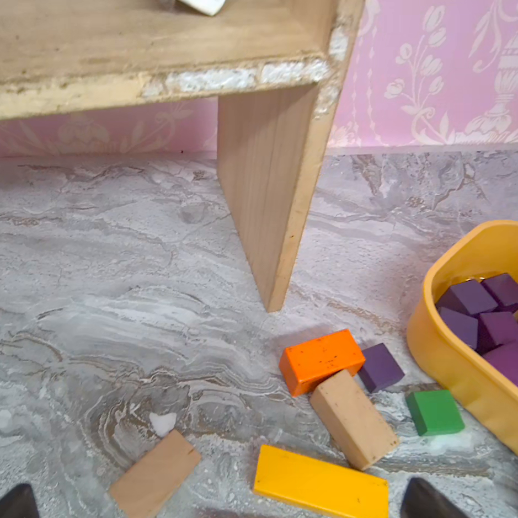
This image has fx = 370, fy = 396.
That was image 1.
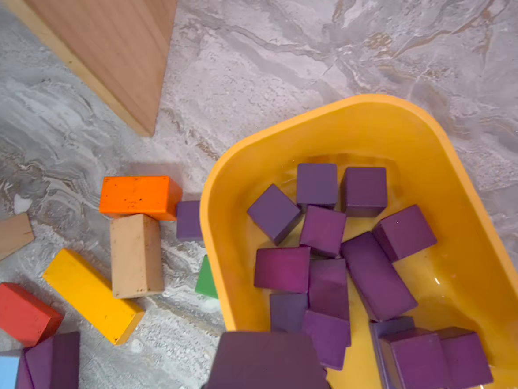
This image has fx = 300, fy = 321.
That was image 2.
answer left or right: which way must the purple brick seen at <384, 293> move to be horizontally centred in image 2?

left

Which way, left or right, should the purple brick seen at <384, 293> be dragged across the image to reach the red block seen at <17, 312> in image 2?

left

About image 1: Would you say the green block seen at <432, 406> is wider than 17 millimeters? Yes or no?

yes

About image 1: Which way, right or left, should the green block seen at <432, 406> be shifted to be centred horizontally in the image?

left

